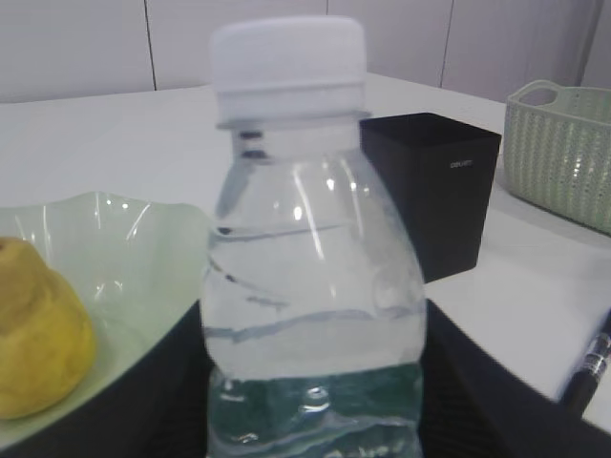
1. how far away is point [268, 445] from the pear located at [38, 344]
I need it in inches. Digits only.
6.4
2. What distance is the plate located at [133, 247] from the camera at? I need it in inches. Digits only.
12.1
3. From this vantage point, how far off is the pear located at [38, 344]? I need it in inches. Digits only.
8.1
4. Can you tell how far the pen holder located at [439, 190] is from the camera? I need it in inches. Digits only.
11.9
5. Report the depth value at point [73, 149]. I need it in inches. Digits only.
19.5
6. Determine the distance from the plate located at [133, 247] to the pen holder located at [439, 190]. I need it in inches. Digits only.
8.0
